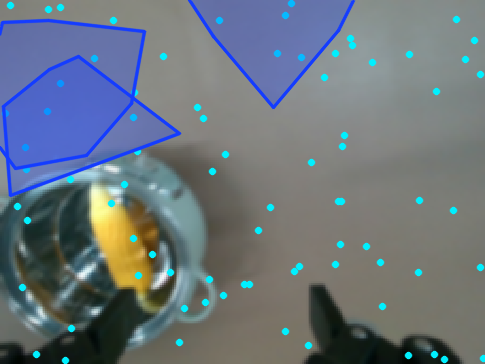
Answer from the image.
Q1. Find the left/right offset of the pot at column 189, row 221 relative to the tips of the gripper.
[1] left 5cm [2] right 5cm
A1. 1

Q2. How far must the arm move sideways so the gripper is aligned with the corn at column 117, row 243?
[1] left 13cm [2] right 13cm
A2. 1

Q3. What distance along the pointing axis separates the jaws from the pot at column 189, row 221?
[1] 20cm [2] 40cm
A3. 1

